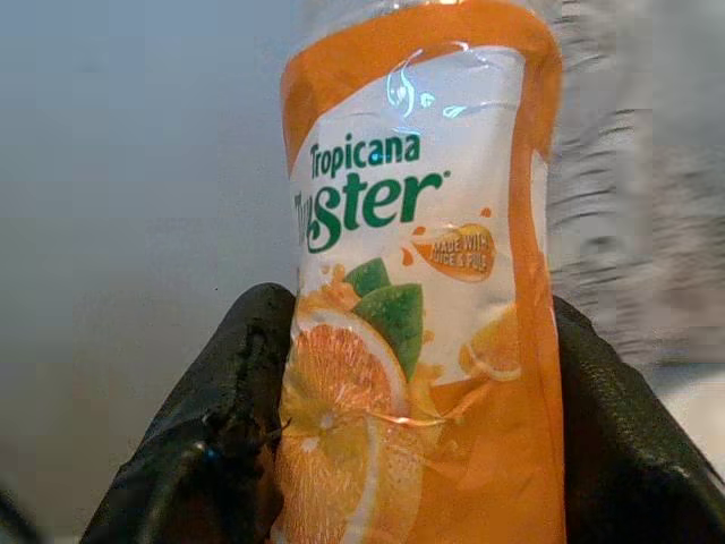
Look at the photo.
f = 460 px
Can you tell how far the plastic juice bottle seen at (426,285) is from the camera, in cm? 6.5
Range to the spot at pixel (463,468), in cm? 6.2
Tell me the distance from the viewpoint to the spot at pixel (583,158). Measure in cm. 28.2
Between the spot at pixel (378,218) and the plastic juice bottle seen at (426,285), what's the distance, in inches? 0.5
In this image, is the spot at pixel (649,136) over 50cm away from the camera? no
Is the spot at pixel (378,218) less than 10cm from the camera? yes
